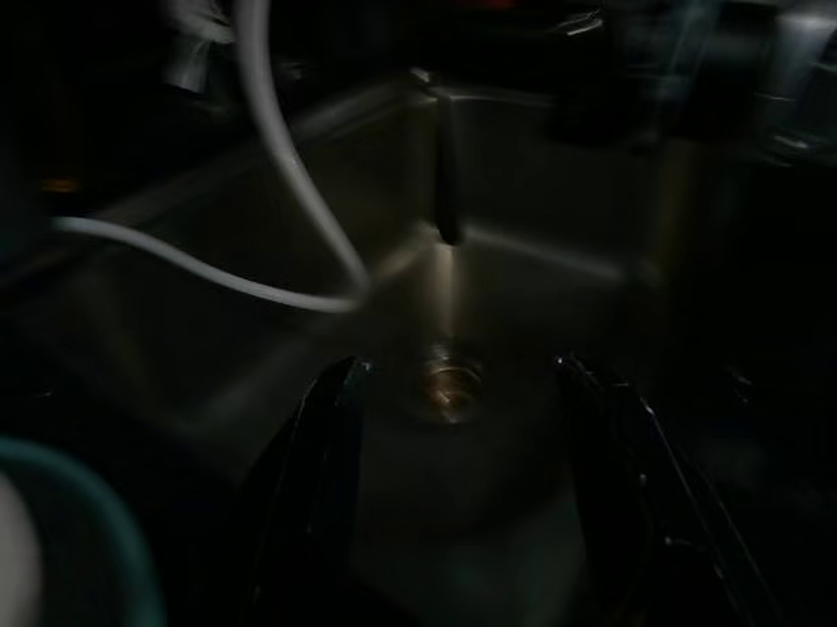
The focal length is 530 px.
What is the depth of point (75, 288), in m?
0.35
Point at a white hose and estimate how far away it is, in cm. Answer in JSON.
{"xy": [154, 247], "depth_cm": 39.3}
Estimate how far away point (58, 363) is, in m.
0.24
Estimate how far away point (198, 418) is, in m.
0.45
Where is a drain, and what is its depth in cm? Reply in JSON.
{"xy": [451, 371], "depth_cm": 55.1}
